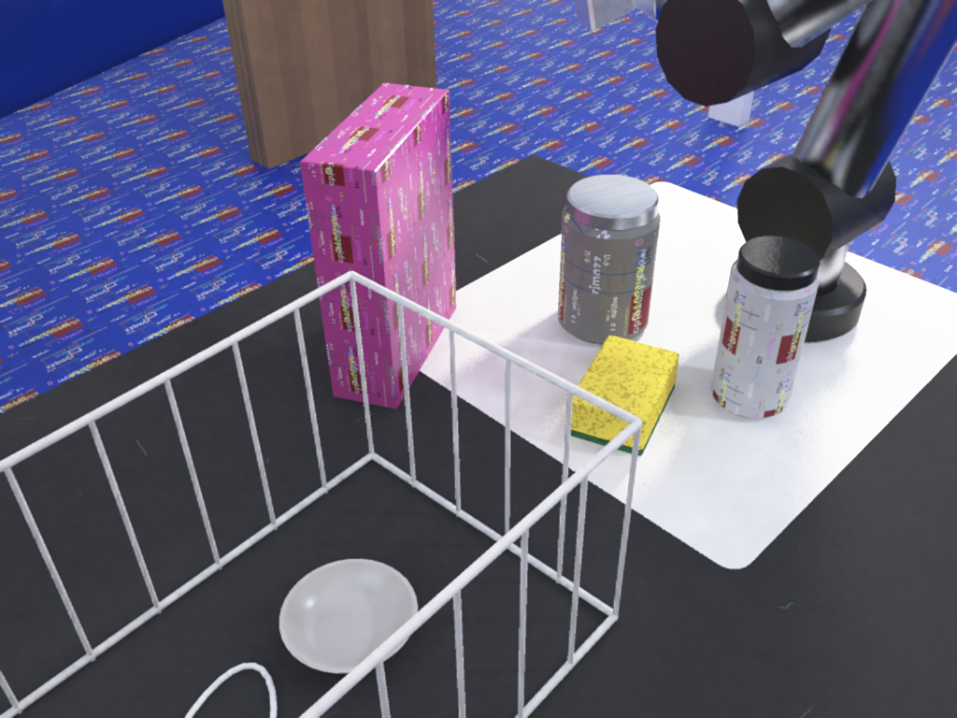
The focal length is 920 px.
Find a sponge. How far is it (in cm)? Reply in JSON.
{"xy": [627, 387], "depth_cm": 73.8}
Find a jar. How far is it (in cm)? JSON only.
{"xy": [607, 257], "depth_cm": 78.5}
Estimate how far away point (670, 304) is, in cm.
89.8
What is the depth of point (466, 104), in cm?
304.5
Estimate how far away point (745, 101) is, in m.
2.821
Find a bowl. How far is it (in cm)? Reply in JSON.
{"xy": [345, 613], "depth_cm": 61.0}
